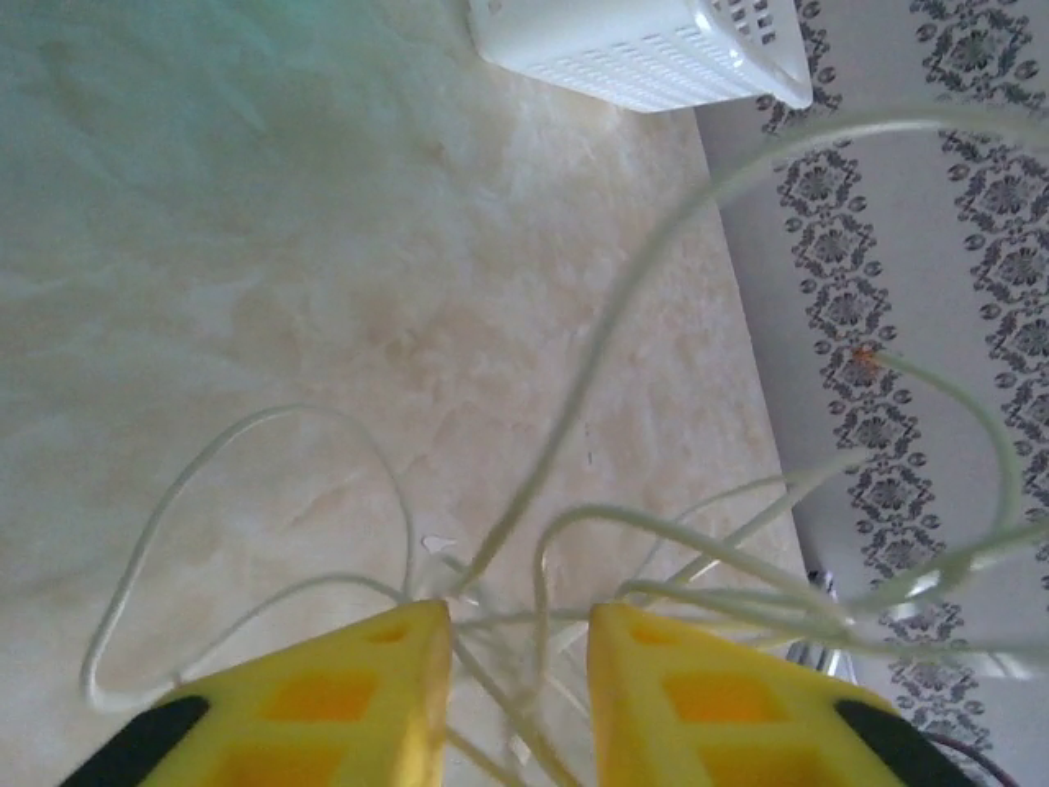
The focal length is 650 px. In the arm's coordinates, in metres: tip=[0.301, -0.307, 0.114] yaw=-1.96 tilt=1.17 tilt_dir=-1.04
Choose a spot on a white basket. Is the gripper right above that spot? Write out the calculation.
White basket: at (646, 56)
Going straight down, the gripper lands at: (171, 634)
Gap right in the image: about 0.120 m
Gap up in the image: about 0.240 m
Image right, in the arm's axes = (cos(yaw), sin(yaw)) = (cos(-1.96), sin(-1.96)) = (-0.379, -0.925)
Image up, in the arm's axes = (-sin(yaw), cos(yaw)) = (0.925, -0.379)
Move = gap right * image right + gap up * image up = 0.120 * (-0.379, -0.925) + 0.240 * (0.925, -0.379) = (0.177, -0.202) m
New position = tip + move = (0.301, -0.307) + (0.177, -0.202) = (0.478, -0.509) m
Length of the move = sqrt(0.177^2 + (-0.202)^2) = 0.269 m
Lined up (within 0.02 m)? 0.269 >= 0.02, so no
